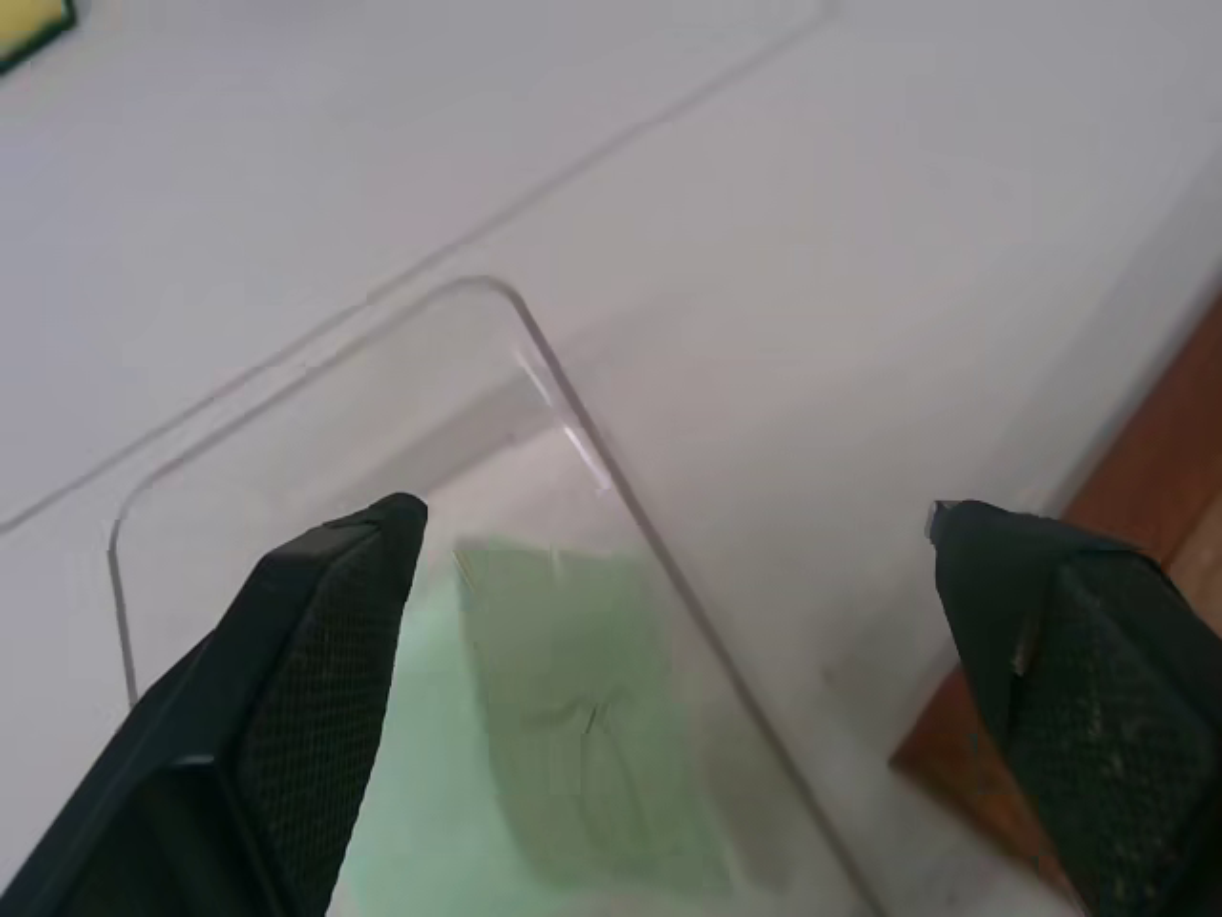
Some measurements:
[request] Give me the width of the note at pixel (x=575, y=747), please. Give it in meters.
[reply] 0.041 m
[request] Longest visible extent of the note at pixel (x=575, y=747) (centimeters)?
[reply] 7.6 cm
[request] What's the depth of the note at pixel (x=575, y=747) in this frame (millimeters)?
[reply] 163 mm
